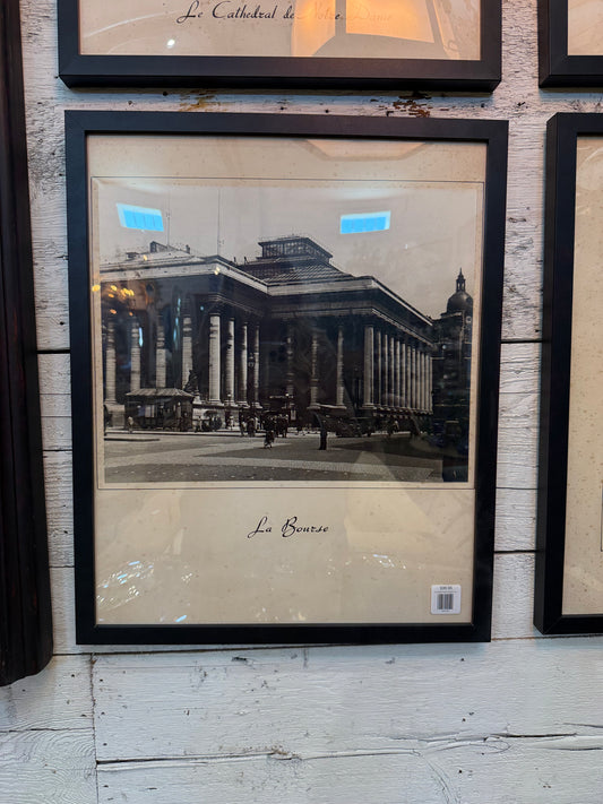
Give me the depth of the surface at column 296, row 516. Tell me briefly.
Somewhere near 51.7 centimetres.
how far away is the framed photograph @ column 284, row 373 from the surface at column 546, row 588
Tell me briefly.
About 34.3 centimetres, straight-line.
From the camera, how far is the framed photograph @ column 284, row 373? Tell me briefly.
Maybe 51.3 centimetres.
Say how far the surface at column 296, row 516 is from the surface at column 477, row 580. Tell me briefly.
My estimate is 19.6 centimetres.
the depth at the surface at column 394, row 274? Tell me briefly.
Estimated at 50.9 centimetres.
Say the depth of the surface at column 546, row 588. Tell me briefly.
I'd estimate 52.3 centimetres.
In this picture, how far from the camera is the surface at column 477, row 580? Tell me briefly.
52.4 centimetres, roughly.
